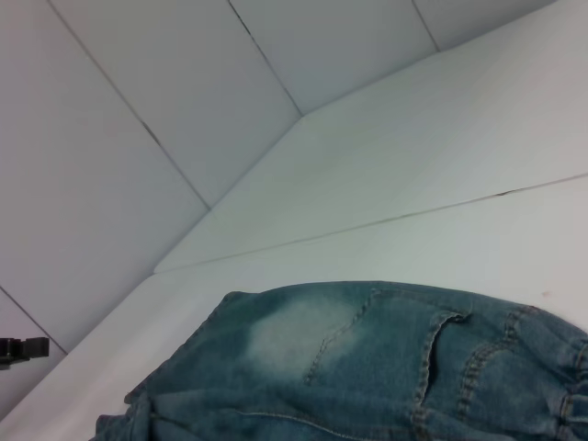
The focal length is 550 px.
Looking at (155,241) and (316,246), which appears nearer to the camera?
(316,246)

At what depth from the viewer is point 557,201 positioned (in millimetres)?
475

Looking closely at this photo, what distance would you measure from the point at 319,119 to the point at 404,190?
626 millimetres

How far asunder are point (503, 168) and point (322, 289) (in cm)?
22.8

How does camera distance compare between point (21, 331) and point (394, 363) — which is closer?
point (394, 363)

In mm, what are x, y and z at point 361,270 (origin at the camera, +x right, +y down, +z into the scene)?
(65, 50, 576)

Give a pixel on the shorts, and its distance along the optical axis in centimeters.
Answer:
(367,358), 39.9 centimeters

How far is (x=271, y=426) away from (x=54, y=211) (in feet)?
2.35

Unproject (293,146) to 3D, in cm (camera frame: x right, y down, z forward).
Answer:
(-1.2, -16.5, 121.2)

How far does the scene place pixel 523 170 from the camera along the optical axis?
0.55 meters

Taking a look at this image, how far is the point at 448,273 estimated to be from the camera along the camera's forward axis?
48.1cm

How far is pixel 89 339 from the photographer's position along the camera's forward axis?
93.2cm

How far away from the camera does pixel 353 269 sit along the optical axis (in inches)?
23.12

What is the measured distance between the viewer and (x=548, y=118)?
610 mm

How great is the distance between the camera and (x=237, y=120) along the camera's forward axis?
1.24 metres

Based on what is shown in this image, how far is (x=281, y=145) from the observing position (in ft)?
4.22

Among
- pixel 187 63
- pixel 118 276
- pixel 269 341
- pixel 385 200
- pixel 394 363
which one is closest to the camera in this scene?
pixel 394 363

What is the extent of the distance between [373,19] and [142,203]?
580 mm
